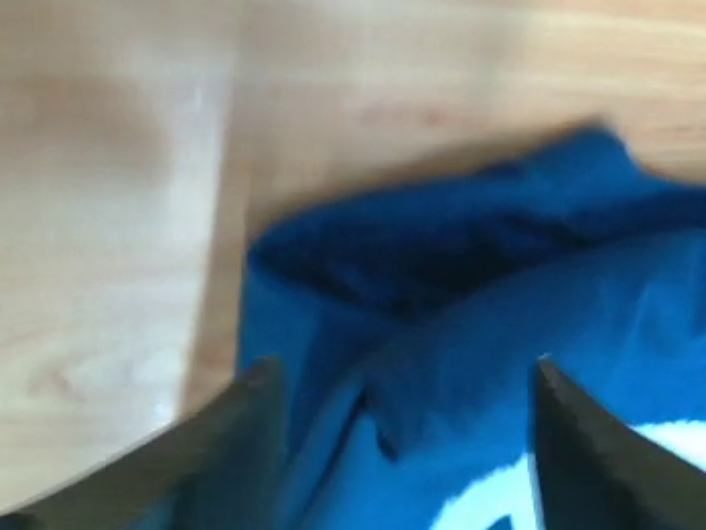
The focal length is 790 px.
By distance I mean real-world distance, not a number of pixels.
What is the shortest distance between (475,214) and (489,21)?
0.152ft

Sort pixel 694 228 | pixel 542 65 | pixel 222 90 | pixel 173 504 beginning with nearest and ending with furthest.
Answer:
1. pixel 173 504
2. pixel 222 90
3. pixel 542 65
4. pixel 694 228

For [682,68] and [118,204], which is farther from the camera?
[682,68]

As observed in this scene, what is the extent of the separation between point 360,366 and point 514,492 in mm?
87

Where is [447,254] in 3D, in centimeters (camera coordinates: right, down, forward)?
(2.4, -0.3, 19.7)

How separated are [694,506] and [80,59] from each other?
122 mm

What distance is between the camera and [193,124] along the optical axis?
0.528 feet

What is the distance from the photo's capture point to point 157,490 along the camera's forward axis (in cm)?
8.4

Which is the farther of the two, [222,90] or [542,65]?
[542,65]

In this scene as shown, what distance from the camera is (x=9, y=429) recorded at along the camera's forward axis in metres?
0.20

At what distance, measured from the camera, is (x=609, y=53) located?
191 millimetres

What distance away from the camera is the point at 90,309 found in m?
0.18

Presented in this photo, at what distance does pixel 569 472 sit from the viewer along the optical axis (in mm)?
99

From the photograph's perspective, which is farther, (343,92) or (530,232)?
(530,232)

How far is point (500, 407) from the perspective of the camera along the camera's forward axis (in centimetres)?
18.2

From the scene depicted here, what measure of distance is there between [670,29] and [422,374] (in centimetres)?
10.6

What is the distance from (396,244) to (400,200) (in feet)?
0.04

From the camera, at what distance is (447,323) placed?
0.18 metres

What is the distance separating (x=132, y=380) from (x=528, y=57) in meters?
0.12

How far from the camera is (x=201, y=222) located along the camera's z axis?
6.97 inches

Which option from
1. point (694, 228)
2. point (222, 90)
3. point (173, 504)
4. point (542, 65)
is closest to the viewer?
point (173, 504)

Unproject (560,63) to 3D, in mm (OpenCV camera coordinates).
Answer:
(50, -48, 187)

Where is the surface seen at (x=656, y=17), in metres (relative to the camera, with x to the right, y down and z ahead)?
(0.074, -0.061, 0.188)
